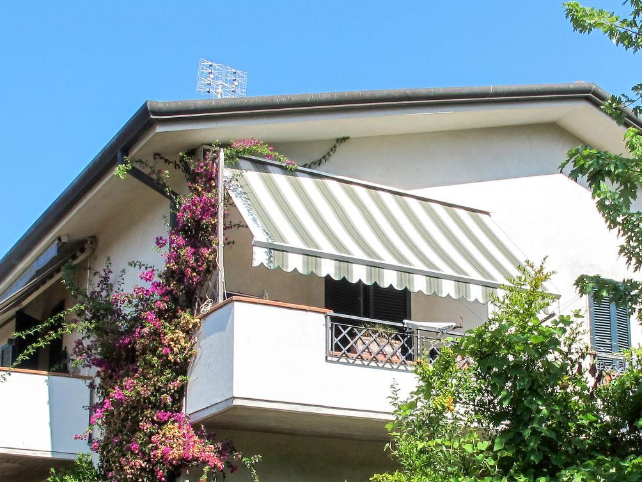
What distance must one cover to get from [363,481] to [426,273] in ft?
10.9

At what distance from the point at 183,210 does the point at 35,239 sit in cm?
584

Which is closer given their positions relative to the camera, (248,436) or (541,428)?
(541,428)

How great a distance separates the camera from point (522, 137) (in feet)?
62.0

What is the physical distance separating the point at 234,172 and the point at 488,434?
7364 millimetres

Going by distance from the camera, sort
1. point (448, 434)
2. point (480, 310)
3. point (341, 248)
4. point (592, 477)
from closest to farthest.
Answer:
point (592, 477) → point (448, 434) → point (341, 248) → point (480, 310)

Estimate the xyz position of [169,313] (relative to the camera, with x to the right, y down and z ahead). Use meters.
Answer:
(-2.21, 1.07, 15.40)

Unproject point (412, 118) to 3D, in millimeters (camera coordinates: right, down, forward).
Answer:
(1513, -2010, 17089)

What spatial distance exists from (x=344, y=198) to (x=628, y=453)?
850 centimetres

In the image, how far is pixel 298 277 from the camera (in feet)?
53.0

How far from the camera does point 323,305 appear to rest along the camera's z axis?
1603 centimetres

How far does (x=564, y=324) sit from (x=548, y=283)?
9.73 m

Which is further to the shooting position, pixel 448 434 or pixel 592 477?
pixel 448 434

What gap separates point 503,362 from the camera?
26.7 ft

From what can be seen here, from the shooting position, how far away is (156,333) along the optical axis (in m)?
15.2

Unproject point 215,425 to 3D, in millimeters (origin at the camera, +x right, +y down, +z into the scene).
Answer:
(-1500, 2629, 14749)

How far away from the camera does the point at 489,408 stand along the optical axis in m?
8.57

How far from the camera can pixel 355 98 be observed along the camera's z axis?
16.2 meters

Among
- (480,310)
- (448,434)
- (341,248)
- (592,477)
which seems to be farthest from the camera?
(480,310)

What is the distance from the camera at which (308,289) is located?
16.1m

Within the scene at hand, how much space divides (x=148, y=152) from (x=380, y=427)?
17.7ft

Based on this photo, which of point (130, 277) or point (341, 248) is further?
point (130, 277)

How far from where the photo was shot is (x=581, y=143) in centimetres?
1948
